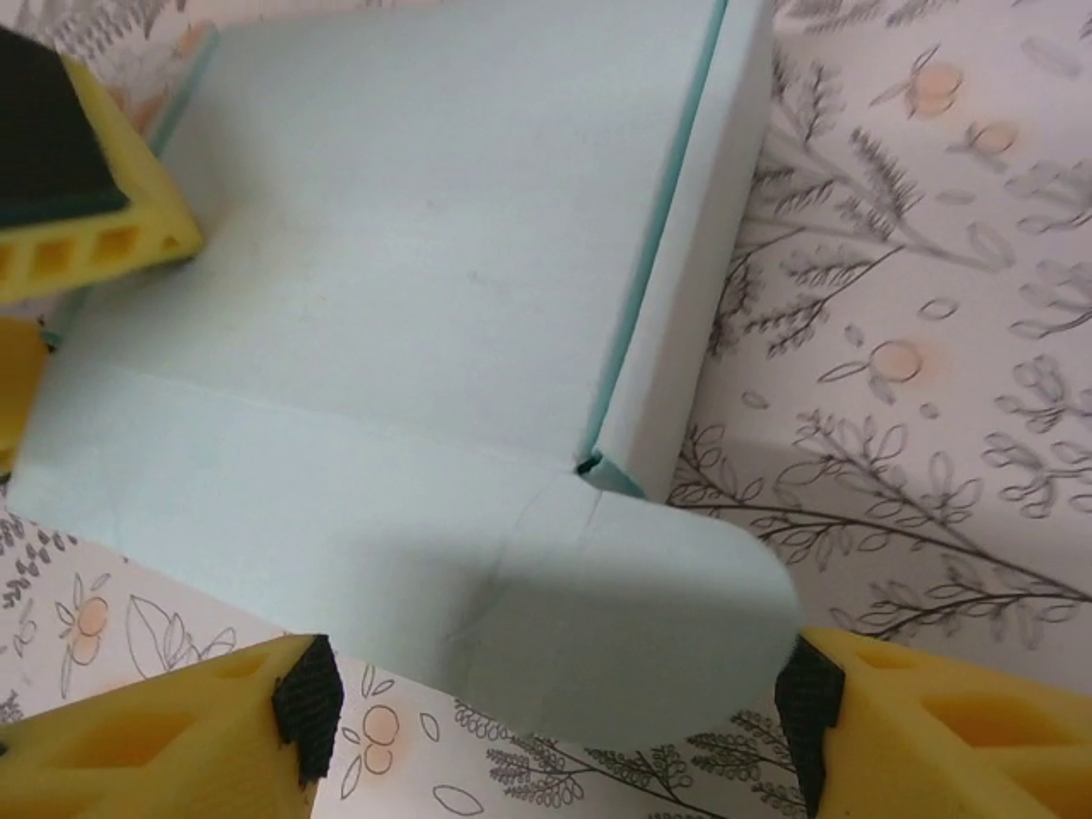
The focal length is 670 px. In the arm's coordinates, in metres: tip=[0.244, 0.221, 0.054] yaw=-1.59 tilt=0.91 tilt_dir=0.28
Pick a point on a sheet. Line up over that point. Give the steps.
Sheet: pixel (893, 427)
Where the gripper would land: (559, 662)
Error right in the image: about 0.054 m
Error up in the image: about 0.042 m
Image right, in the arm's axes = (cos(yaw), sin(yaw)) = (cos(-1.59), sin(-1.59)) = (-0.019, -1.000)
Image up, in the arm's axes = (-sin(yaw), cos(yaw)) = (1.000, -0.019)
Move = error right * image right + error up * image up = 0.054 * (-0.019, -1.000) + 0.042 * (1.000, -0.019) = (0.041, -0.055) m
Target = tip + move = (0.244, 0.221) + (0.041, -0.055) = (0.285, 0.166) m
Distance to move = sqrt(0.041^2 + (-0.055)^2) = 0.069 m
Lined up before moving (within 0.02 m)? 0.069 >= 0.02, so no
